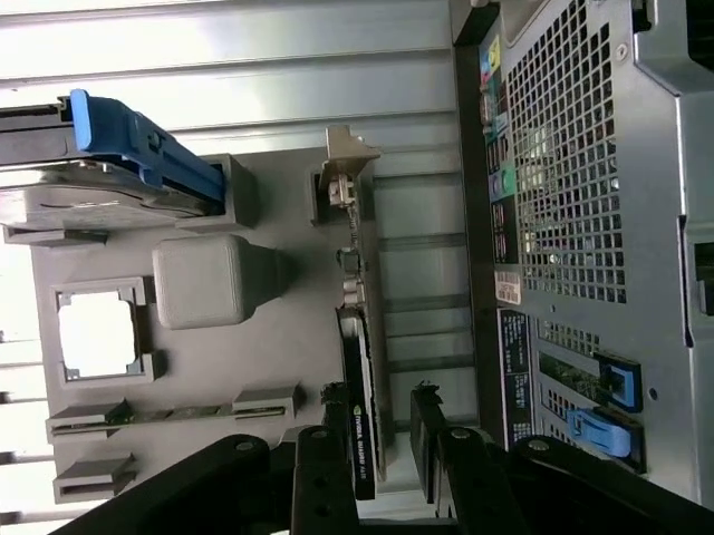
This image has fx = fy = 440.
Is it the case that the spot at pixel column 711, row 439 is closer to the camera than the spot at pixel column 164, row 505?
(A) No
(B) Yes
A
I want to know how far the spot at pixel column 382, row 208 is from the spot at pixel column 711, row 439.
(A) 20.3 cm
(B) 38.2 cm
A
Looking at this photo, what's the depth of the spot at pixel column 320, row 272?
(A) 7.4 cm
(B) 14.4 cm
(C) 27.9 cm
C
